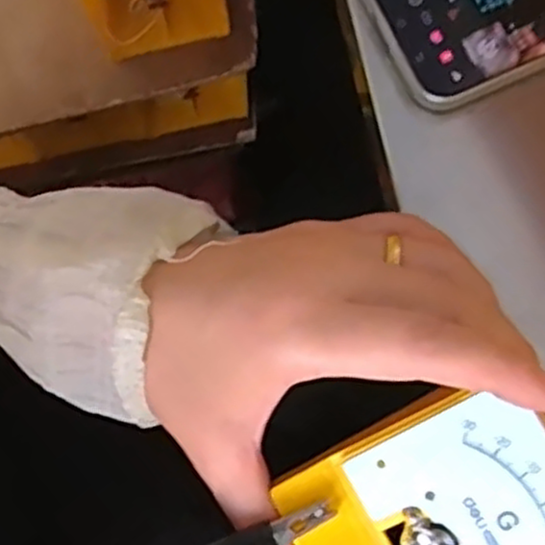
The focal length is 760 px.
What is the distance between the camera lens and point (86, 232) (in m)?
0.267

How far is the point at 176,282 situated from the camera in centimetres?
25.0

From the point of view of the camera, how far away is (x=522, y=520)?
224 millimetres

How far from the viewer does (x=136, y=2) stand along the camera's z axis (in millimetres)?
465

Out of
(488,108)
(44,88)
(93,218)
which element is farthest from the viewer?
(44,88)

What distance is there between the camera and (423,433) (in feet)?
0.764

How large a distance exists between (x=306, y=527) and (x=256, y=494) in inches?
0.76

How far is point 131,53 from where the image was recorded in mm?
509

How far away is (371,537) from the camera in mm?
241

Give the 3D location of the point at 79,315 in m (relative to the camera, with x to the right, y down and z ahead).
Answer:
(-0.065, 0.015, 0.256)

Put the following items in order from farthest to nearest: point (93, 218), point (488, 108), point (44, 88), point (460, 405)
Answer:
1. point (44, 88)
2. point (488, 108)
3. point (93, 218)
4. point (460, 405)

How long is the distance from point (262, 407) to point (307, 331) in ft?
0.113

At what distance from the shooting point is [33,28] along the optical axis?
0.508m

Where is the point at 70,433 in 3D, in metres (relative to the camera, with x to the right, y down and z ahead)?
(-0.120, 0.096, 0.454)

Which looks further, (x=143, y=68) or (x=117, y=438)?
(x=143, y=68)

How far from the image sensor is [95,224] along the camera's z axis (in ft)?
0.886

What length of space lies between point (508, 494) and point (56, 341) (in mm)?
155

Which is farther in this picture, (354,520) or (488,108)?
(488,108)

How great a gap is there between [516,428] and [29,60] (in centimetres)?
41.1

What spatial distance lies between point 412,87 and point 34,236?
154mm

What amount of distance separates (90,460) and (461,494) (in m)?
0.285

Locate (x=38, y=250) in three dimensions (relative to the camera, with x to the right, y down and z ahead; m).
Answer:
(-0.080, -0.008, 0.261)

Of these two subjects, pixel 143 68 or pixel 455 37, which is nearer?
pixel 455 37
